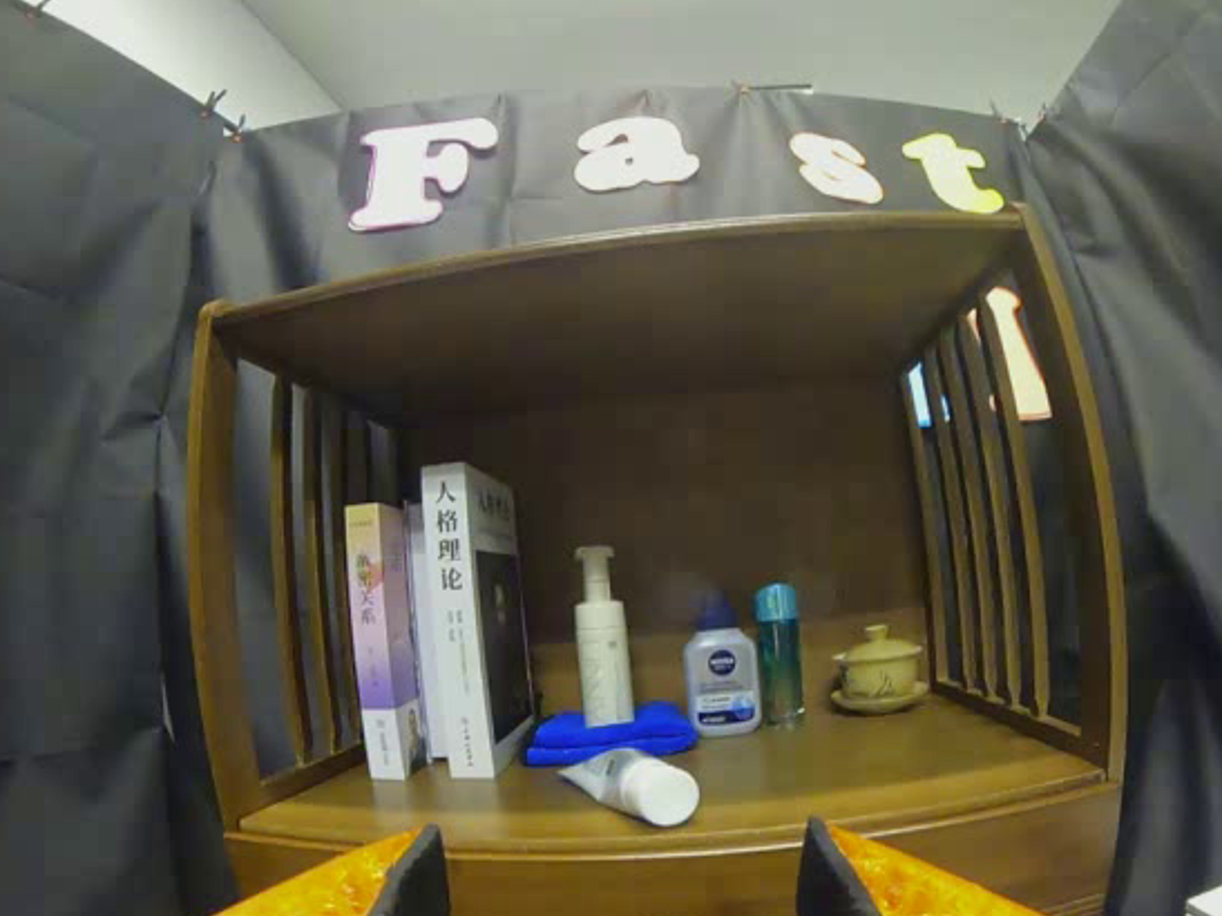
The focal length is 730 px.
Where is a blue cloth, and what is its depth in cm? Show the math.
Position in the image: (662, 733)
Edges: (529, 743), (691, 724)
Size in the image = sqrt((691 - 529)^2 + (743 - 724)^2) = 163 px
Real size: about 12.7 cm
Depth = focal length * real size / size in the image = 730 * 12.7 / 163 = 56.9 cm
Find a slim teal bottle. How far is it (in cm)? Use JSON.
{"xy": [780, 660], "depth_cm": 60.0}
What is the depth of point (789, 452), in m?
0.707
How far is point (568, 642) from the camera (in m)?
0.705
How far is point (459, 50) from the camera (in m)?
1.917
